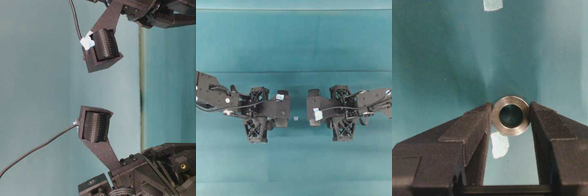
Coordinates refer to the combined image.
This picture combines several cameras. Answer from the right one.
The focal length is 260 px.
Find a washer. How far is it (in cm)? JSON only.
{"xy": [511, 115], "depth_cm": 17.6}
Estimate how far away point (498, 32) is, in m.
0.160
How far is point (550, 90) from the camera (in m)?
0.165
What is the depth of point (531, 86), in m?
0.165
